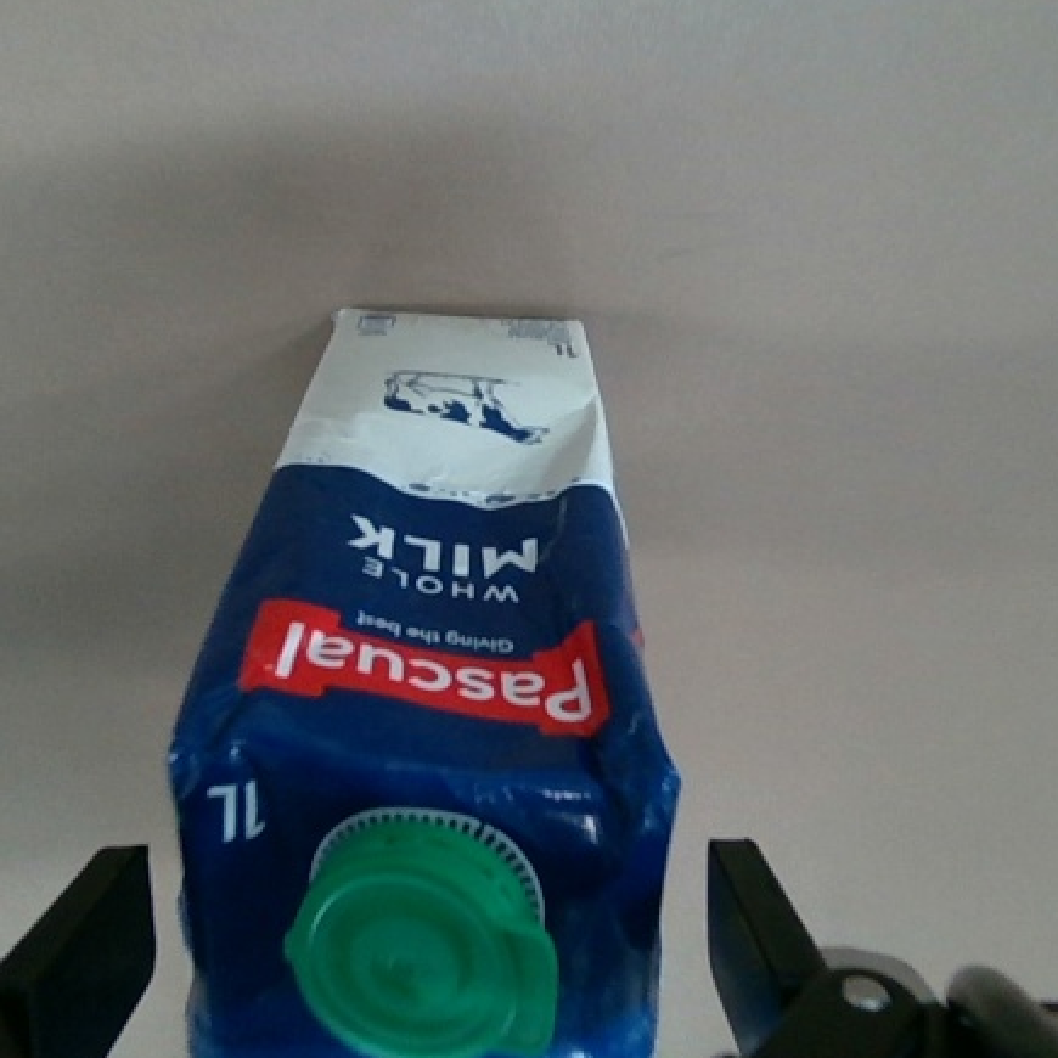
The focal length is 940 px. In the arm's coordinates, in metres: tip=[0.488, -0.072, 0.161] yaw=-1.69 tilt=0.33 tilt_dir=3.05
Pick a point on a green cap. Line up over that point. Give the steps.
Green cap: pixel (419, 947)
Going straight down, the gripper lands at: (447, 482)
Error right in the picture ≈ 0.001 m
Error up in the picture ≈ 0.024 m, after correcting for the viewing angle (in raw pixels, the point is below the landing spot)
Picture right, in the arm's axes = (cos(yaw), sin(yaw)) = (cos(-1.69), sin(-1.69)) = (-0.119, -0.993)
Picture up, in the arm's axes = (-sin(yaw), cos(yaw)) = (0.993, -0.119)
Move = error right * picture right + error up * picture up = 0.001 * (-0.119, -0.993) + 0.024 * (0.993, -0.119) = (0.024, -0.004) m
Goal = tip + move = (0.488, -0.072) + (0.024, -0.004) = (0.512, -0.076) m
Distance to move = sqrt(0.024^2 + (-0.004)^2) = 0.024 m
Lined up before the move (within 0.02 m)? 0.024 >= 0.02, so no
